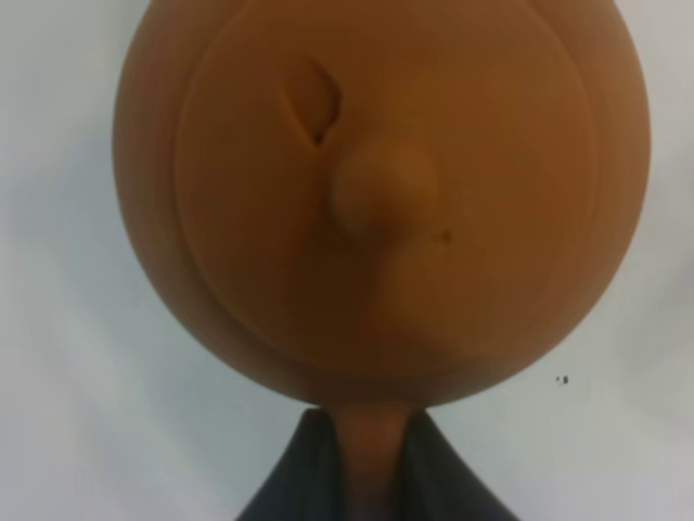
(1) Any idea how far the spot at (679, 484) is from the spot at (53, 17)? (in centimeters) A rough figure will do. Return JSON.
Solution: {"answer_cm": 28}
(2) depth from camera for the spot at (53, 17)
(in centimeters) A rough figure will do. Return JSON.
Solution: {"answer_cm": 25}
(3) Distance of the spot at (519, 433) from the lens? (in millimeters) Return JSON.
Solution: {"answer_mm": 240}
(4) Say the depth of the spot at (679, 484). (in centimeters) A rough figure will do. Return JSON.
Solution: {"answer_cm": 23}
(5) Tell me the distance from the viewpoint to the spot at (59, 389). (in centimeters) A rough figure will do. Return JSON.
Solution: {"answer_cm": 28}
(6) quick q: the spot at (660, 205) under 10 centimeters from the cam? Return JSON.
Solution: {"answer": false}
